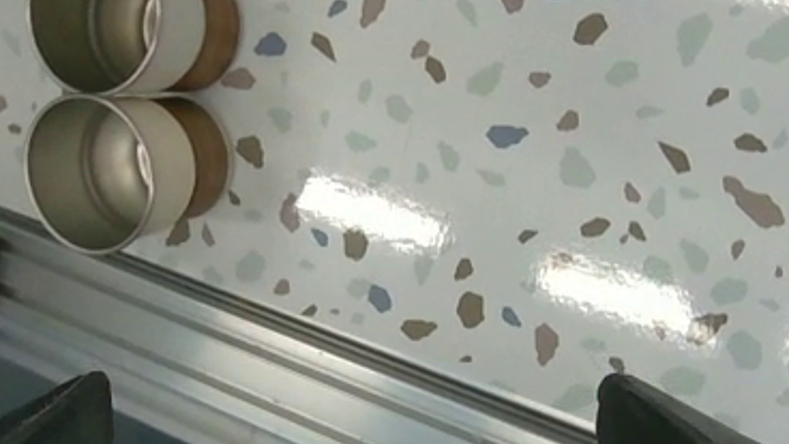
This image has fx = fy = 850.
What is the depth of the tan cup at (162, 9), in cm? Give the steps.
Real size ≈ 10.2 cm
Opposite edges: (28, 9), (236, 9)
Size in the image = 236 − 28 = 208 px
Distance from the camera = focal length × real size ÷ size in the image = 850 × 10.2 ÷ 208 = 41.7 cm
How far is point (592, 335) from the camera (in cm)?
40.9
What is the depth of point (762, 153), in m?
0.366
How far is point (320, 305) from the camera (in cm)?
46.3
